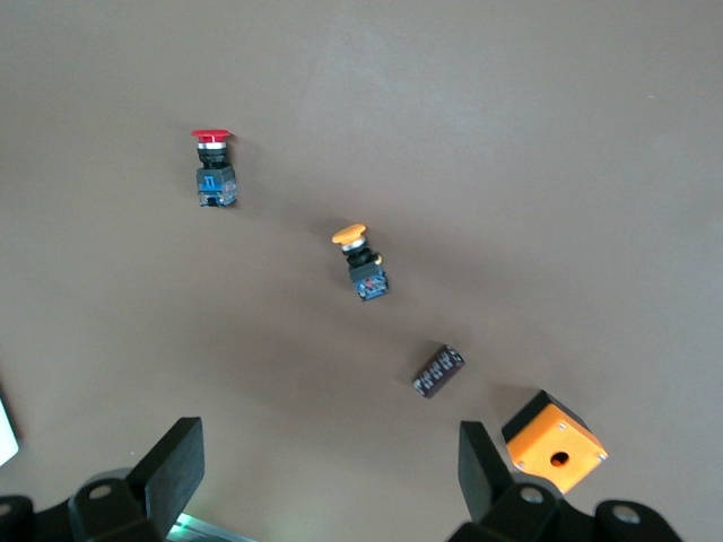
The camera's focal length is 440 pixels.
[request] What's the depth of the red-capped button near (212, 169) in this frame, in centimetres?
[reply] 45.1 centimetres
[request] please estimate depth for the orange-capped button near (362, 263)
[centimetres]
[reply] 47.9 centimetres
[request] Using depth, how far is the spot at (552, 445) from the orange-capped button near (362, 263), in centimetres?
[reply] 29.2 centimetres
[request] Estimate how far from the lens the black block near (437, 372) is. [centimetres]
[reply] 50.9 centimetres
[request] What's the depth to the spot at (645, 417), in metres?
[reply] 0.534 metres
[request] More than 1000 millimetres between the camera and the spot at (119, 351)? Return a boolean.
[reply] False
